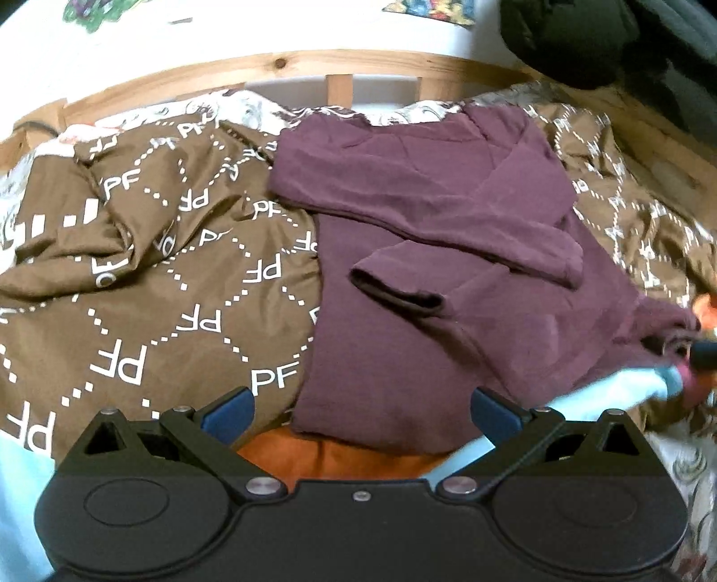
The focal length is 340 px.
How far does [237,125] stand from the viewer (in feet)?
1.178

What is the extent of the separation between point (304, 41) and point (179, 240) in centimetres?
47.8

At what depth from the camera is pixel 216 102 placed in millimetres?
391

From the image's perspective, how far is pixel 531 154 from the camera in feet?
1.413

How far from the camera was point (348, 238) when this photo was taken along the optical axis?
1.005 feet

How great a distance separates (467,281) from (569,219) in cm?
21.8

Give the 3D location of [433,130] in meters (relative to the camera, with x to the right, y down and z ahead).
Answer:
(0.105, -0.273, 0.450)

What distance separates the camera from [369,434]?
0.555ft

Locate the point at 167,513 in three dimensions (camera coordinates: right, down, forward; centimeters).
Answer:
(-3.6, 3.7, 4.5)

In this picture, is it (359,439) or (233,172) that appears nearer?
(359,439)

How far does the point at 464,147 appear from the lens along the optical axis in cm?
43.6

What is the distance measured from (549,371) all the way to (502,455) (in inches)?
5.62

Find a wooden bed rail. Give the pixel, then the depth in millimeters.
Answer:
(268, 72), 429 millimeters

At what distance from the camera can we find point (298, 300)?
264 mm

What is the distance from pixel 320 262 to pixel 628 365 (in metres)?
0.268

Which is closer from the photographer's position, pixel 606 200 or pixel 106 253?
pixel 106 253

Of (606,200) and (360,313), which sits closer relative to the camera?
(360,313)

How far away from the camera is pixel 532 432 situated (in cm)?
7.9
